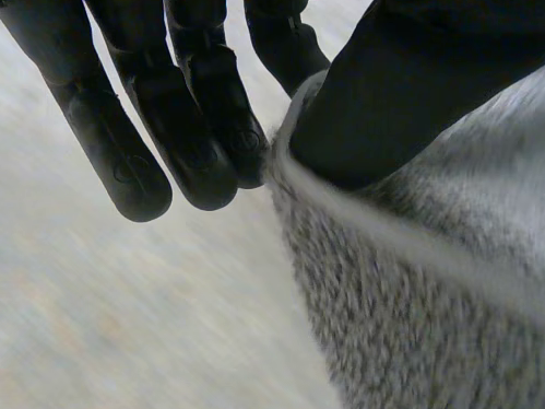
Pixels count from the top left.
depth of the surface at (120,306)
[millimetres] 587 millimetres
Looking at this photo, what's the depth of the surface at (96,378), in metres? 0.561 metres
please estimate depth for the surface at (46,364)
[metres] 0.553 metres
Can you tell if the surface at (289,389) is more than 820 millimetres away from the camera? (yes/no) no
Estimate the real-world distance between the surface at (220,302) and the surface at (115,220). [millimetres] 192 millimetres
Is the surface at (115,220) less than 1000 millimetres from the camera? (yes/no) yes
